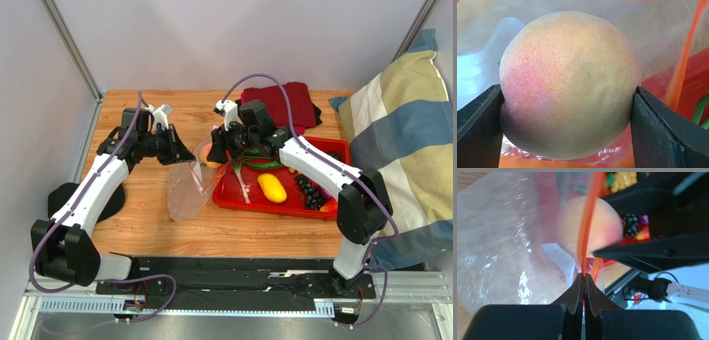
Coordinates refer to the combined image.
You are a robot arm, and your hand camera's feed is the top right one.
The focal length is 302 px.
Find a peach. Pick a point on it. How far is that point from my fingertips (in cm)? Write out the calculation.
Where the fingertips would meet: pixel (563, 94), depth: about 14.9 cm
Peach: pixel (568, 78), depth: about 11.7 cm
Ahead = object depth - fingertip depth = 11.7 - 14.9 = -3.2 cm
Right of the fingertips: about 0.2 cm
Down from the fingertips: about -1.0 cm
Distance = sqrt(ahead^2 + right^2 + down^2) = sqrt((-3.2)^2 + 0.2^2 + (-1.0)^2) = 3.4 cm
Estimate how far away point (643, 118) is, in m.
0.11
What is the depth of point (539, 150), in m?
0.13
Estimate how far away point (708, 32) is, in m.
0.29
